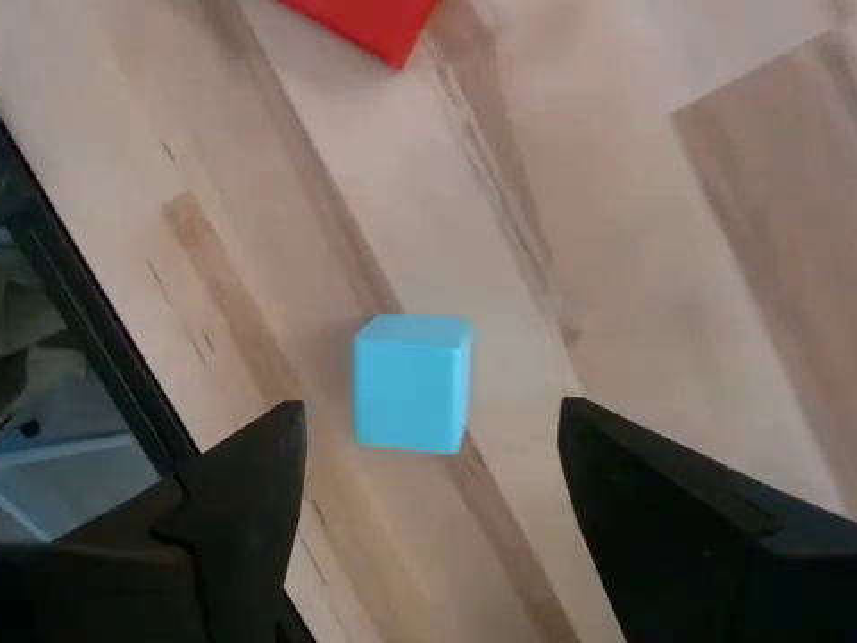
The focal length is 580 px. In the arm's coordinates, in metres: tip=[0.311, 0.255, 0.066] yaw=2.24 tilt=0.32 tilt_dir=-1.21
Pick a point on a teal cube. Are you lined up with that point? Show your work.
Teal cube: pixel (411, 379)
Where the gripper would land: (482, 341)
Gap right in the image ≈ -0.016 m
Gap up in the image ≈ -0.007 m
Image right, in the arm's axes = (cos(yaw), sin(yaw)) = (cos(2.24), sin(2.24)) = (-0.620, 0.784)
Image up, in the arm's axes = (-sin(yaw), cos(yaw)) = (-0.784, -0.620)
Move = gap right × image right + gap up × image up = -0.016 × (-0.620, 0.784) + (-0.007) × (-0.784, -0.620) = (0.015, -0.008) m
New position = tip + move = (0.311, 0.255) + (0.015, -0.008) = (0.326, 0.247) m
Length of the move = √(0.015² + (-0.008)²) = 0.017 m
Lined up (within 0.02 m)? 0.017 < 0.02, so yes
